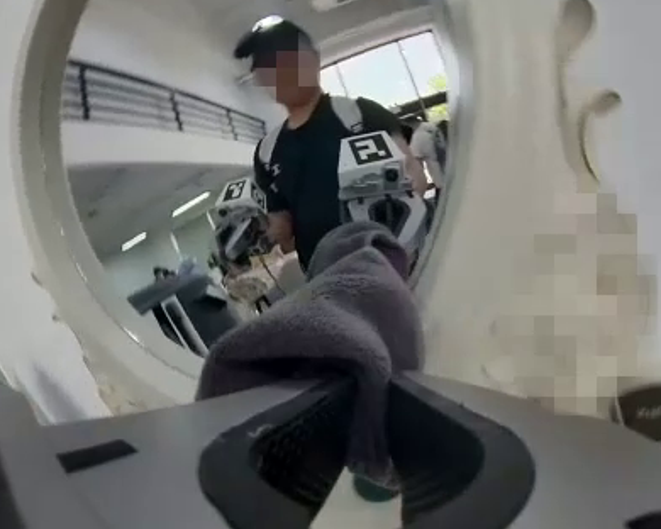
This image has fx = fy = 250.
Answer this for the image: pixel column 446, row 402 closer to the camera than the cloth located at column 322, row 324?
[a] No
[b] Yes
b
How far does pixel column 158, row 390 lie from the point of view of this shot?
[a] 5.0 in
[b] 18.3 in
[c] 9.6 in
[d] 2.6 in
c
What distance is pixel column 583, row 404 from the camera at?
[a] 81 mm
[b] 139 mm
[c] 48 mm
b
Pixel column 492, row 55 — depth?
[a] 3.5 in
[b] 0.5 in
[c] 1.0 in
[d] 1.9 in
a
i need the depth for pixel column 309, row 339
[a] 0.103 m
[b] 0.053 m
a
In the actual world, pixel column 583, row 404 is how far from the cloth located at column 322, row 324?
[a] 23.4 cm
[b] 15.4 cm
a
